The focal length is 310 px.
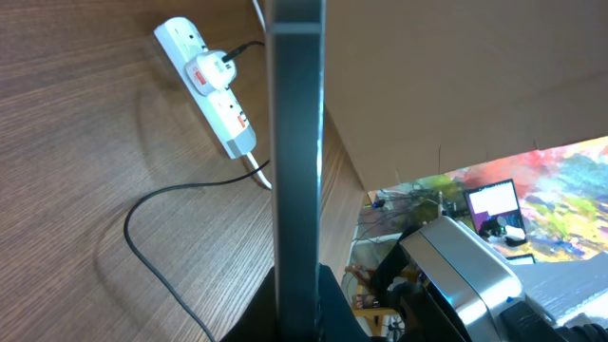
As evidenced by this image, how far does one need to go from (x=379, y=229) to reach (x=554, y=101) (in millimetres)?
1926

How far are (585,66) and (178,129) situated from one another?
2.555 feet

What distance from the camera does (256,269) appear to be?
453mm

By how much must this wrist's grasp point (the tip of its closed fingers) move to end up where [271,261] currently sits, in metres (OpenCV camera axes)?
(-0.052, 0.108, 0.390)

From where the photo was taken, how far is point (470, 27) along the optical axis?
63.6 cm

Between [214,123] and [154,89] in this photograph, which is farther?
[214,123]

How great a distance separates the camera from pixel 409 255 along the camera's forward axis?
12.0cm

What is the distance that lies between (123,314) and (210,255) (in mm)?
118

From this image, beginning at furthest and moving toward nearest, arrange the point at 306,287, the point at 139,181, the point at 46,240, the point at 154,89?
1. the point at 154,89
2. the point at 139,181
3. the point at 46,240
4. the point at 306,287

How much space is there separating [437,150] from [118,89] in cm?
71.8

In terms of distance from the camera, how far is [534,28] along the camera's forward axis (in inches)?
23.94

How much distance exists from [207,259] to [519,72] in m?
0.717

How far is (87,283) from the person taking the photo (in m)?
0.270

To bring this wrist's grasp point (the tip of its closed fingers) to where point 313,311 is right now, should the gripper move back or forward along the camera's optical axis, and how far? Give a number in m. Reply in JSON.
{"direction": "back", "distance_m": 0.030}

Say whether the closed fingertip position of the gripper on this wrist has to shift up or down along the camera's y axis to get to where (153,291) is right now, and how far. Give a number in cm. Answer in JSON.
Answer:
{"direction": "down", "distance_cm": 9.0}

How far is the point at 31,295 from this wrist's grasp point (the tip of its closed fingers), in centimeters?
26.2

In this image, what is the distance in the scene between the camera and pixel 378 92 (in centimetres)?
76.1

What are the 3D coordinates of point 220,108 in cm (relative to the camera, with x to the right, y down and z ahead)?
(-11.8, -8.9, 43.4)

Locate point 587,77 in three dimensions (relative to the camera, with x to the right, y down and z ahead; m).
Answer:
(0.579, -0.194, 0.624)

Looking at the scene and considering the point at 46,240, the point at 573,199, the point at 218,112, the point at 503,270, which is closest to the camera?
the point at 503,270

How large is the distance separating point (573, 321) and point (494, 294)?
0.024 meters

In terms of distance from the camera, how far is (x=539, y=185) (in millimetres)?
2189

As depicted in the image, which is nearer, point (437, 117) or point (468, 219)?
point (437, 117)

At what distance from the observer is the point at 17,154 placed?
25.0 centimetres

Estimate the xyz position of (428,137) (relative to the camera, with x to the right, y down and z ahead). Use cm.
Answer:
(31.7, -8.9, 78.5)

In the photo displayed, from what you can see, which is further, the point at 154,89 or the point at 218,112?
the point at 218,112

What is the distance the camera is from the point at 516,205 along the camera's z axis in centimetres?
218.6
